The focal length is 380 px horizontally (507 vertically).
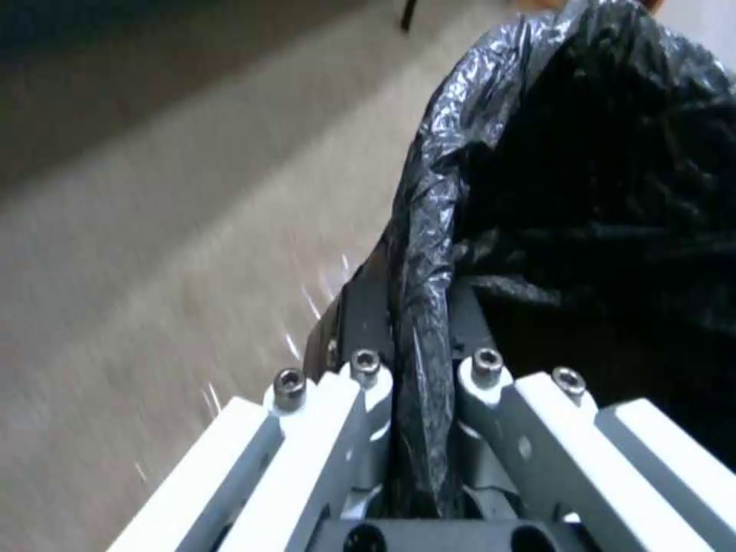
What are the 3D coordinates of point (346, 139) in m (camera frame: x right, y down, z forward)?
(-0.036, -0.173, 0.633)

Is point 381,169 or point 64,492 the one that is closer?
point 64,492

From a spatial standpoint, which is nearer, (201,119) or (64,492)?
(64,492)

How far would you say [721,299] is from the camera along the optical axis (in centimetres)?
16.6

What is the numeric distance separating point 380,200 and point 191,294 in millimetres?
300

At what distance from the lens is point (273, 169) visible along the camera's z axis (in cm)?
54.6

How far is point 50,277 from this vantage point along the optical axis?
1.220ft

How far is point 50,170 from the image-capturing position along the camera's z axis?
0.424m

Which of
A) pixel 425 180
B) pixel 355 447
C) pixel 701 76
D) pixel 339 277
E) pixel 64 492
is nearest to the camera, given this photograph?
pixel 355 447

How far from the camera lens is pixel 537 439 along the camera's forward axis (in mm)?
75

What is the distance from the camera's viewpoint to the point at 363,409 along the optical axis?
0.089m

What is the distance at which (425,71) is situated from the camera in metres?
0.844

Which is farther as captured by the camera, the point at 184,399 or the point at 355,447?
the point at 184,399

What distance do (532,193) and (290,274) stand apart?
338 mm

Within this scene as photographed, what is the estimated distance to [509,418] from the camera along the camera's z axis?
8.3cm

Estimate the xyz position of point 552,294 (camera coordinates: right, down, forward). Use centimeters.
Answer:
(10.0, 0.8, 20.2)

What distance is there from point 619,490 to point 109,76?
2.141 ft

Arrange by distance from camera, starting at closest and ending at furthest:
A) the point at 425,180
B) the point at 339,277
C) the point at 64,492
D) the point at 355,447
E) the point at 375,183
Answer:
the point at 355,447 < the point at 425,180 < the point at 64,492 < the point at 339,277 < the point at 375,183

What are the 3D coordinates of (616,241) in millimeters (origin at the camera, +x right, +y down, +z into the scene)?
(123, -12, 185)

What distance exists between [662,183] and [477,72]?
10.4cm

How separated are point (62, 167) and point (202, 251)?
17.6cm

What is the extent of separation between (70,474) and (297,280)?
0.257 metres

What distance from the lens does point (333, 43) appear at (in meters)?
0.764
